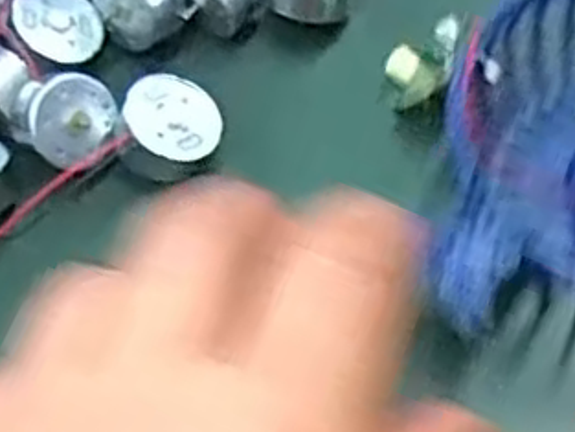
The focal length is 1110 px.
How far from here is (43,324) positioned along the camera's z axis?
0.587ft

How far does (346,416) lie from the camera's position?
0.15 metres

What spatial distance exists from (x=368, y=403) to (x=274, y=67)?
167 millimetres

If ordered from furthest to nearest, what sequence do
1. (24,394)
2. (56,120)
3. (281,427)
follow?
1. (56,120)
2. (24,394)
3. (281,427)

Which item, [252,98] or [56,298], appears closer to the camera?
[56,298]

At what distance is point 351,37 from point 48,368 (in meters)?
0.17

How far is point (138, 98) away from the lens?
0.28 metres

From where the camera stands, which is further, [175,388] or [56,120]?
[56,120]

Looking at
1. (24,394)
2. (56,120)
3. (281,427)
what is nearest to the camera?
(281,427)

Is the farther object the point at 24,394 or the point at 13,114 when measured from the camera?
the point at 13,114

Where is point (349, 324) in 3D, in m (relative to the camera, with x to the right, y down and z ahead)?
(0.009, 0.016, 0.158)

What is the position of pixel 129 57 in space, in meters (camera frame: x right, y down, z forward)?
(-0.043, -0.043, 0.307)

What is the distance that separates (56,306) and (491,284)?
0.10m

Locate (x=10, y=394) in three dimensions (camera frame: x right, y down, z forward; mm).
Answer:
(-42, 27, 169)

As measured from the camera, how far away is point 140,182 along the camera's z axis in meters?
0.28

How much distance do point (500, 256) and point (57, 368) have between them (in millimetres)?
112

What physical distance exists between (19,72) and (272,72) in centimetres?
6.7

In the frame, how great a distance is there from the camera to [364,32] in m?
0.31

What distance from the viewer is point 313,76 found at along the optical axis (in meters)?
0.30

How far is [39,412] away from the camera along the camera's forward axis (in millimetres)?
160

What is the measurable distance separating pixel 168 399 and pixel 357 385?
0.086 ft

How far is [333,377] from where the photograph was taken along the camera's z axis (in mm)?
152

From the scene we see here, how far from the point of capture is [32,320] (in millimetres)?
182
